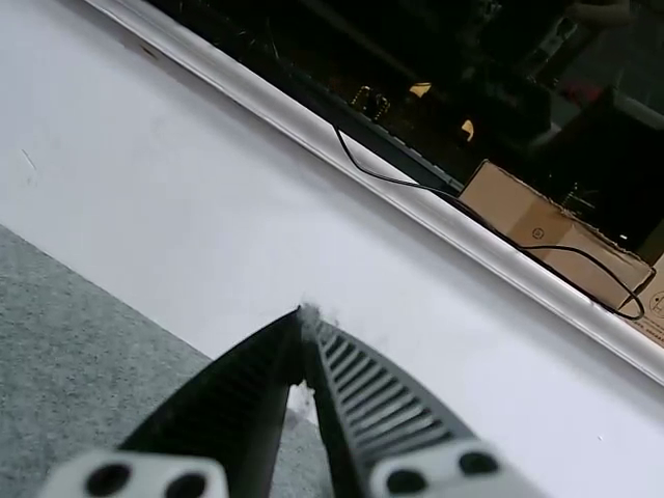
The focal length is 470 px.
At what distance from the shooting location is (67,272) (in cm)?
48.5

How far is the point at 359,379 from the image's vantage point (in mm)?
102

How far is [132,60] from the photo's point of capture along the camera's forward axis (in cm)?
46.9

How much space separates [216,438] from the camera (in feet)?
0.277

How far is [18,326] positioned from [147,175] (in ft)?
0.611

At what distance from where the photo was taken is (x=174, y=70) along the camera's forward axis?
1.533 ft

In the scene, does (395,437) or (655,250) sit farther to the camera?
(655,250)

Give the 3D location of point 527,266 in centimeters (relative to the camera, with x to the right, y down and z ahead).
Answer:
(18.8, 1.6, 45.2)

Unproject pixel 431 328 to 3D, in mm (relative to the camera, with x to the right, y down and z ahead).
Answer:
(104, 83, 491)

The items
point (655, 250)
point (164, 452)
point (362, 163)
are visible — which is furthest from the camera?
point (655, 250)

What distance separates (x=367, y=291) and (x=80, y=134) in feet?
1.103

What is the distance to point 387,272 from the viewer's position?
0.485m

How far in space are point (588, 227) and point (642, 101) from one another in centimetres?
20.5

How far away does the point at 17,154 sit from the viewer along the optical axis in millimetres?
485

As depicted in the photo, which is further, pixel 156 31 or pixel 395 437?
pixel 156 31

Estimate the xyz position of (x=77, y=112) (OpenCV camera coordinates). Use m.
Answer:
(-0.259, -0.139, 0.478)

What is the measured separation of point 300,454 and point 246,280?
7.03 inches

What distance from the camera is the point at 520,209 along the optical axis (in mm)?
472

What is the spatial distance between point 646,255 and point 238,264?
1.561ft

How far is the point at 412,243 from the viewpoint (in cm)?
48.0

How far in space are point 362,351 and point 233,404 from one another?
1.29 inches

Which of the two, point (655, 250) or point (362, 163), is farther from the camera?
point (655, 250)

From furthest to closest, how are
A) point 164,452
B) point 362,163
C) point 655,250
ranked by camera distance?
point 655,250 > point 362,163 > point 164,452
